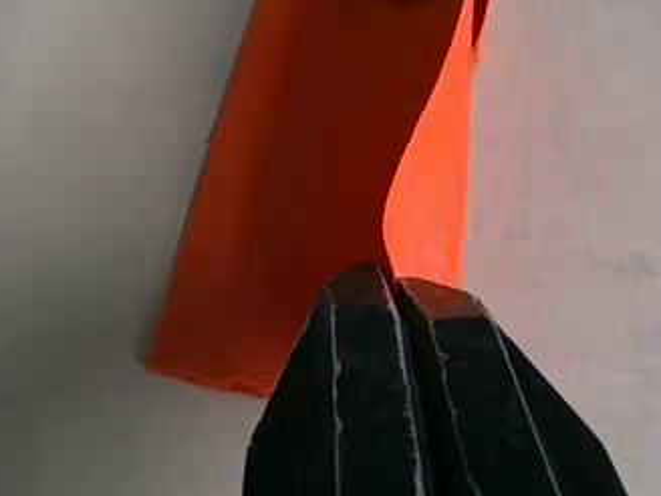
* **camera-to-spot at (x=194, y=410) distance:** 4.3 inches
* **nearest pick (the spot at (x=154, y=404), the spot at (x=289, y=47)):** The spot at (x=154, y=404)
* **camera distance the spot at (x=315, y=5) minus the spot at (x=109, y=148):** 1.0 inches
